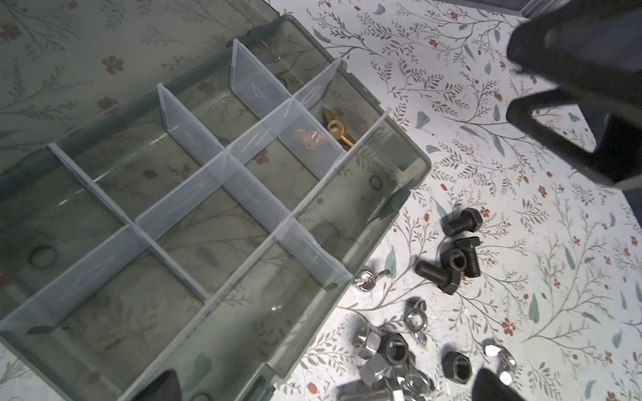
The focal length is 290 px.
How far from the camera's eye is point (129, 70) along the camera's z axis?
26.4 cm

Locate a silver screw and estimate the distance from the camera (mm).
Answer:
(369, 398), 221 mm

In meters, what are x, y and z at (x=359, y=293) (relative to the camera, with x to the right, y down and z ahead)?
(0.036, 0.080, 0.266)

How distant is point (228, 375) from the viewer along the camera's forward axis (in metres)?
0.208

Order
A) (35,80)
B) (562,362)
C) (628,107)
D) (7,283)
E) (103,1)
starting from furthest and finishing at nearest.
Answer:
(562,362)
(103,1)
(35,80)
(7,283)
(628,107)

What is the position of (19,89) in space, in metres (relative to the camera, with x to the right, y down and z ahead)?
(-0.227, -0.077, 0.229)

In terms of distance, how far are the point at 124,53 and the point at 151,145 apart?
0.087 m

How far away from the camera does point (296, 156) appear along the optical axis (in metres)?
0.292

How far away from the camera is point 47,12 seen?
25.7 cm

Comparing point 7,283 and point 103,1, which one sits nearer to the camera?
point 7,283

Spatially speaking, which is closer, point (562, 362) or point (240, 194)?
point (240, 194)

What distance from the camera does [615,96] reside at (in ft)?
0.326

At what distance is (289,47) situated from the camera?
0.306m

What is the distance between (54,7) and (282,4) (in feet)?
0.705

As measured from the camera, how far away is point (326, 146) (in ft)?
0.827

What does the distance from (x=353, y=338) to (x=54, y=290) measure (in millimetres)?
205

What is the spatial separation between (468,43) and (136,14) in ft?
1.481

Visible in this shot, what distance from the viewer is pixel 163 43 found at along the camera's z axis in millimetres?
285
